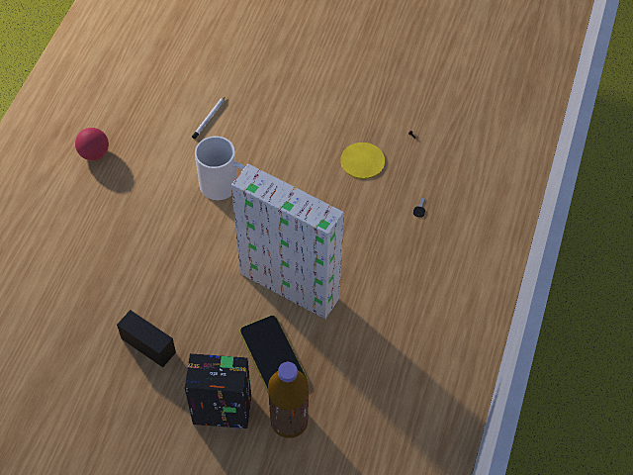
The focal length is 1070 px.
How far is the box near (219, 390) from me, looking through this camera in m? About 1.75 m.
Please give distance of the block near (146, 338) from the phone near (268, 346). (in m) About 0.22 m.
Edge to edge, how wide is the mug in m? About 0.09 m.
Tell me how long the block near (146, 338) is, end to end. (in m) About 0.11 m.
